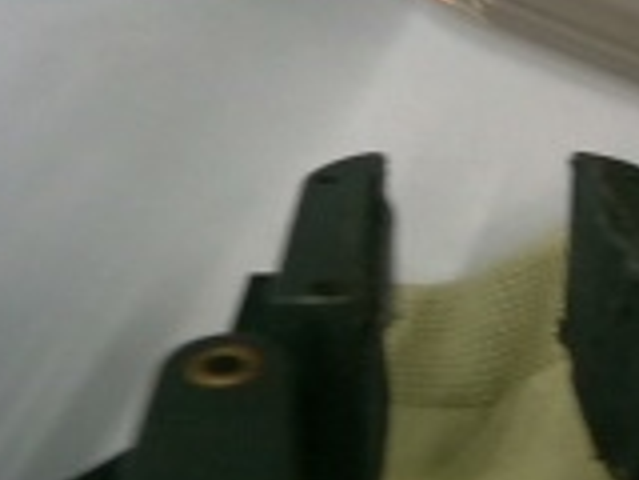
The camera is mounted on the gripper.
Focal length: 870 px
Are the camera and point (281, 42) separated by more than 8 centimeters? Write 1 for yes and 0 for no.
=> 1
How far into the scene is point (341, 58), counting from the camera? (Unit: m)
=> 0.157
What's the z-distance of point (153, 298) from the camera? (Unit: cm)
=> 14.6
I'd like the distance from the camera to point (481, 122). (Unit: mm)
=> 150
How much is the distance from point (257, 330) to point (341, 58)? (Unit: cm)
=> 8.9
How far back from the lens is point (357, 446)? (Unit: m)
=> 0.078
